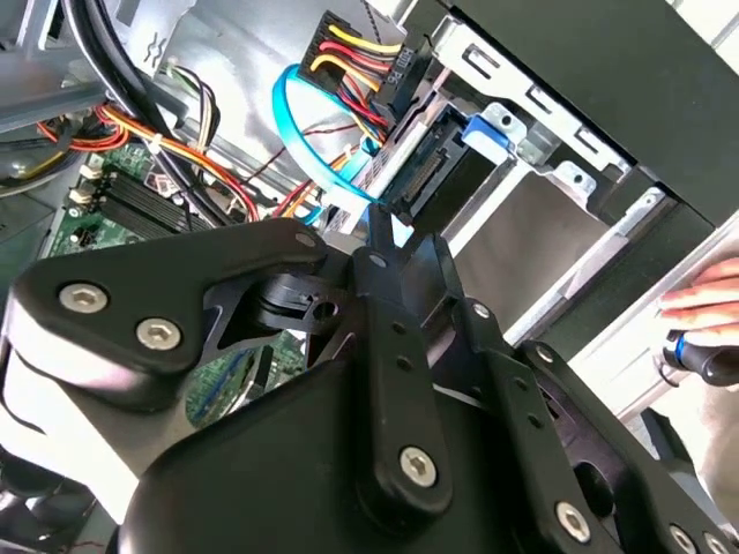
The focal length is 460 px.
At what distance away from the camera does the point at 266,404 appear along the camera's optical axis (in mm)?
72

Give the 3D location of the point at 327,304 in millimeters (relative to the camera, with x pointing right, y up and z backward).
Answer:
(-10, -7, -112)

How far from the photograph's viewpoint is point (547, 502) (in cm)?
6.7

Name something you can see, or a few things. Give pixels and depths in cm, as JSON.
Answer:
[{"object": "perhaps-slotted blue-railed grey metal disk", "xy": [446, 173], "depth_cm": 17.3}]

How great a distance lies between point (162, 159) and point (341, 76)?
0.401 feet

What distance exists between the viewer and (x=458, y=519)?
0.07 m

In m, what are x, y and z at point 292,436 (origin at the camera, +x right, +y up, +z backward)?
(-0.011, -0.024, -0.068)

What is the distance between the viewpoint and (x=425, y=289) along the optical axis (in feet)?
0.46

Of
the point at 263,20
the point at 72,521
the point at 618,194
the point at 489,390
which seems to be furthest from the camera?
the point at 72,521

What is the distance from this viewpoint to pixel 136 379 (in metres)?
0.06

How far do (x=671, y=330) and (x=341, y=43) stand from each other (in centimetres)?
36.4

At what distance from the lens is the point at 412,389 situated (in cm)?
7.8

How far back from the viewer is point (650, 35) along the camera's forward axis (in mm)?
131

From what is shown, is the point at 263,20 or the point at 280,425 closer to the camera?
the point at 280,425

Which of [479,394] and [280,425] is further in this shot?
[479,394]

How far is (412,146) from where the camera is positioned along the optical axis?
17.2cm

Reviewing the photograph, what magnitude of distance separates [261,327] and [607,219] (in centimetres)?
12.7

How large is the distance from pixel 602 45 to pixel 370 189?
9.0cm
